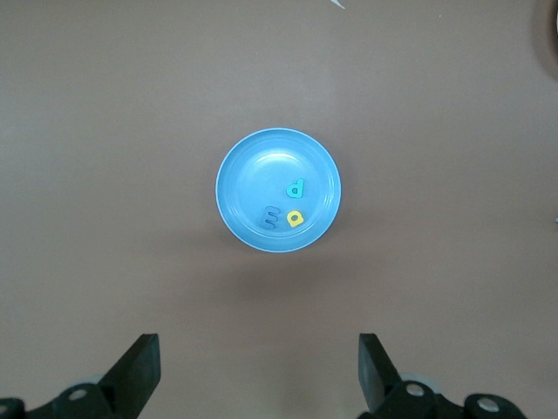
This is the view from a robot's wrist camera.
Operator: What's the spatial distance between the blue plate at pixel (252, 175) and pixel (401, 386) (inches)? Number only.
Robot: 18.3
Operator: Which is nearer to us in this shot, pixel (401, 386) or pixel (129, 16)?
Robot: pixel (401, 386)
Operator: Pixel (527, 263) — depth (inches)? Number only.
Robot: 23.0
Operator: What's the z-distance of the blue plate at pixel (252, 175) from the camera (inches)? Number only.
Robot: 21.6
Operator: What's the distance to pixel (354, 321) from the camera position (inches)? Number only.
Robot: 23.6
